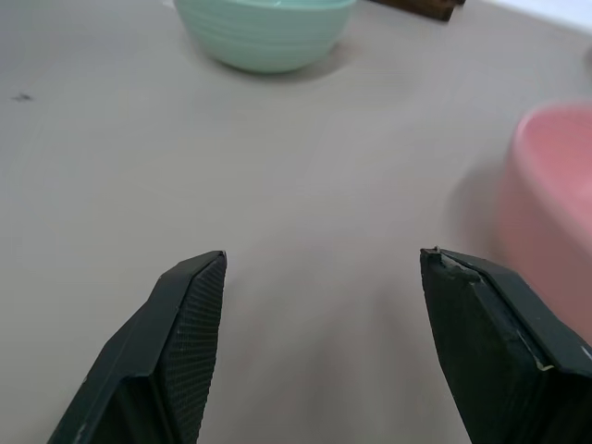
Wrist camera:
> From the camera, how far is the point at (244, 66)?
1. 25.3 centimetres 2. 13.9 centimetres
1. 25.3 centimetres
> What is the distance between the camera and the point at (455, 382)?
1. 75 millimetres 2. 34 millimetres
1. 75 millimetres
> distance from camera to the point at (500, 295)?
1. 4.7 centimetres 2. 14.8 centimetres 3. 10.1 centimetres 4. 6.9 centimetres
4. 6.9 centimetres
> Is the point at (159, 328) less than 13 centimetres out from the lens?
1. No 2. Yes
2. Yes
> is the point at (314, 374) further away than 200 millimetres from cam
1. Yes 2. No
2. No
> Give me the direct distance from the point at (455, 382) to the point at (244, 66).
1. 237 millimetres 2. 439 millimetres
1. 237 millimetres
